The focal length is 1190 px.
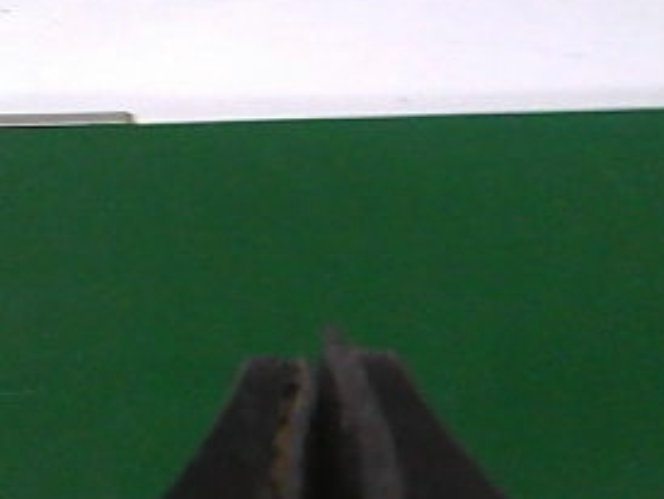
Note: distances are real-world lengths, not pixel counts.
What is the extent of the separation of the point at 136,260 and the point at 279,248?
4.4cm

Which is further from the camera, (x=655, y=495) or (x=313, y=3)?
(x=313, y=3)

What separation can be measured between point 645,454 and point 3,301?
18.8cm

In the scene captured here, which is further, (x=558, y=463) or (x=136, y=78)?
(x=136, y=78)

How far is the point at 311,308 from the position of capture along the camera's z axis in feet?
1.17

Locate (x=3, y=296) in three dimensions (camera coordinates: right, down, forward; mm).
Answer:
(-97, 14, 352)

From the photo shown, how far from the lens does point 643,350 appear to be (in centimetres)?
35.3

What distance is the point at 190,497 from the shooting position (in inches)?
3.57

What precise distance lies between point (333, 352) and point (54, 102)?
0.39 m

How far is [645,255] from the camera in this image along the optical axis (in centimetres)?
37.3

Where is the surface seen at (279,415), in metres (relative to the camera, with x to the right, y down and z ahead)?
(-0.005, 0.015, 0.107)

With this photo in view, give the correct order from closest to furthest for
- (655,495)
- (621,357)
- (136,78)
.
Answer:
(655,495), (621,357), (136,78)

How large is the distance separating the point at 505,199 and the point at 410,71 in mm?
138

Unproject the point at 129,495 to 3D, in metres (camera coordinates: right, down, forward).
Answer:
(-0.054, 0.065, 0.320)

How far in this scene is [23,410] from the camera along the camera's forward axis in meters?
0.33

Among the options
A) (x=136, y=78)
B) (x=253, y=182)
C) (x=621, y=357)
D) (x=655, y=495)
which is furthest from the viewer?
(x=136, y=78)

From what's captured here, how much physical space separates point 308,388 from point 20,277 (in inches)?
10.16

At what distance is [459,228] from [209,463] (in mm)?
284

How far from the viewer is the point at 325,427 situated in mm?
116

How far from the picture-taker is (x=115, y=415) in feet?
1.09

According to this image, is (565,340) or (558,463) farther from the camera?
(565,340)

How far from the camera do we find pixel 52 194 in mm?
374

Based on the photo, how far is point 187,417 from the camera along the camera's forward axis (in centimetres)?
33.3
